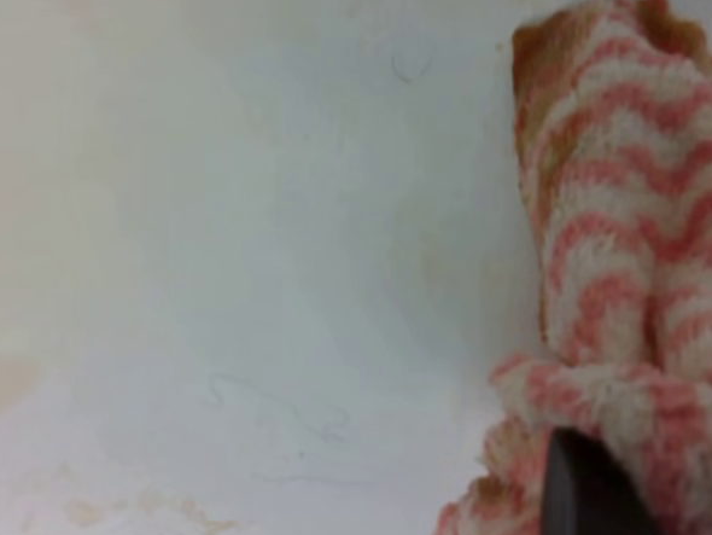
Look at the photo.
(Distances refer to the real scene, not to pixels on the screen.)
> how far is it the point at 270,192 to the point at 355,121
Just about 0.034m.
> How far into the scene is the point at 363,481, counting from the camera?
Estimated at 0.226m.
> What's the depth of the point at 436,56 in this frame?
0.219m or so.
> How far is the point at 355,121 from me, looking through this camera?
About 0.223m from the camera.
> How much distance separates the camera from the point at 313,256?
It's roughly 0.226m from the lens.
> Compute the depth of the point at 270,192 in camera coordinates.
The point at 270,192 sits about 0.227m away.
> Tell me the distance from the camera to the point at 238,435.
Around 0.230m.
